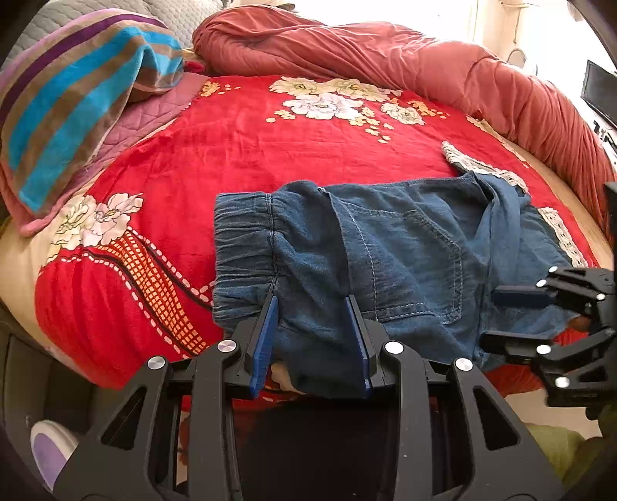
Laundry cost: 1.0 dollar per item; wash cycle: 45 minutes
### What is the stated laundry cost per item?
1.0 dollar

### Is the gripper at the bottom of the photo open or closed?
The gripper is open, with its two fingers apart.

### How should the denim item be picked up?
It should be pinched firmly at a raised fold or edge and lifted slowly, so that the bedding beneath is not caught.

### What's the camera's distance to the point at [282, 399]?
roughly 5 inches

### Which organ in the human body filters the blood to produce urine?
The kidney

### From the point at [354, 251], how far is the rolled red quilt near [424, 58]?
roughly 29 inches

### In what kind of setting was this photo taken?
The photo shows a bed in an indoor room.

